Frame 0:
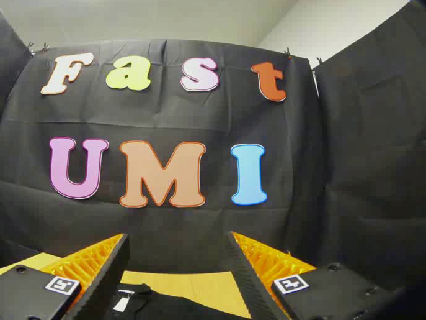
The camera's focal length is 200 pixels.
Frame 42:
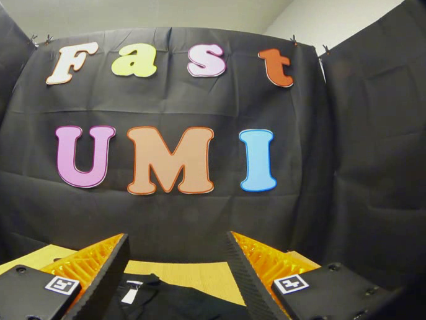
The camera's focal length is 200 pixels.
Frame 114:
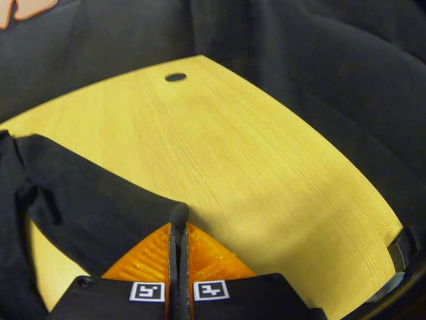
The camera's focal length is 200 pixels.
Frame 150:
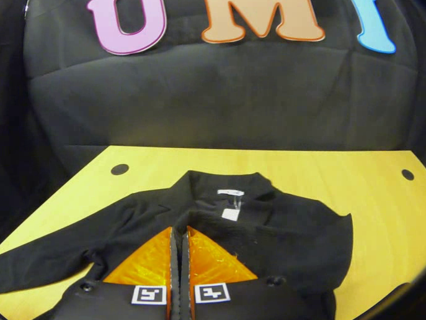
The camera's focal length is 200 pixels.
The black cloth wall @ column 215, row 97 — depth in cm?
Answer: 58
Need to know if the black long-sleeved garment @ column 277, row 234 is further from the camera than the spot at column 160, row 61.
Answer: no
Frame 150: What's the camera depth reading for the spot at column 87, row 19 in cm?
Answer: 42
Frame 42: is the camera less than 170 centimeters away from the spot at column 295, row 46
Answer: yes
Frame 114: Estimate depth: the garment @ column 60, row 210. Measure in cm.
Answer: 20
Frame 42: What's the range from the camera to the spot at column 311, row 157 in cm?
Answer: 95
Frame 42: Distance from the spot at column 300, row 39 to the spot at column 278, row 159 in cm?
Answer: 151
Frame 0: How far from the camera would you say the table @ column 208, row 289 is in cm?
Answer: 62
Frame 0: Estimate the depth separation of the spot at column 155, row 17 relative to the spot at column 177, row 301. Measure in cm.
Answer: 118
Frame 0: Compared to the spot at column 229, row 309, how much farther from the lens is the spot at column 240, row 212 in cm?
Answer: 38
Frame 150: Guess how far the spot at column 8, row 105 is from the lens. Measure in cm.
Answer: 50
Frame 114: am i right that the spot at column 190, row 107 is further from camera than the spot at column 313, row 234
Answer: yes
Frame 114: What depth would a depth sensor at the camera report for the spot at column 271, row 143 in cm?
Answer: 30
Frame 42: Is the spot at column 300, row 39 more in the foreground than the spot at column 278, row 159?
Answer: no
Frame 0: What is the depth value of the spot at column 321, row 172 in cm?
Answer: 104
